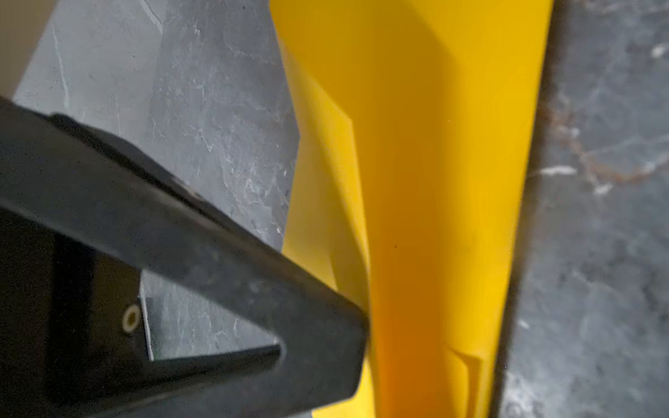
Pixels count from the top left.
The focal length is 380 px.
<question>depth from camera for the surface at x=136, y=310
(in m)</question>
<answer>0.101 metres</answer>
<question>For this image, determine the depth of the surface at x=82, y=7. (in m)</question>
<answer>0.459 metres</answer>
<question>Given the surface at x=14, y=229 and the surface at x=234, y=175, return the one closer to the camera.</question>
<answer>the surface at x=14, y=229</answer>
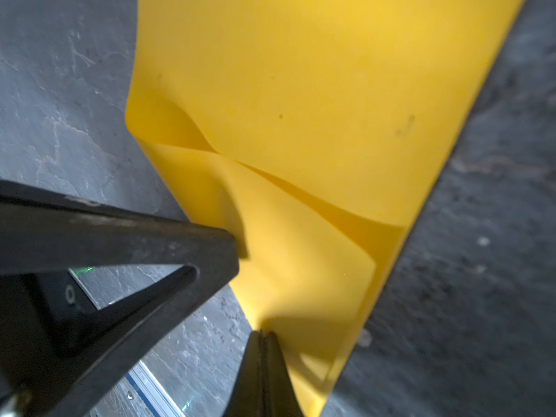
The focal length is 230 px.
<question>depth from camera for the surface at x=346, y=335
(in m)</question>
<answer>0.074 metres</answer>
<question>For this image, determine the depth of the surface at x=17, y=126. (in m)</question>
<answer>0.192 metres</answer>
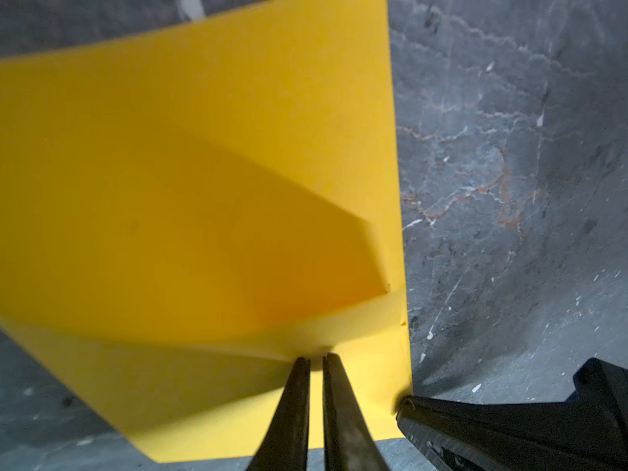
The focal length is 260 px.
<question>depth from camera for the surface at x=611, y=238
(in m)</question>
<answer>0.168 metres</answer>
<question>For this image, determine the depth of the surface at x=530, y=408. (in m)</question>
<answer>0.113 metres</answer>
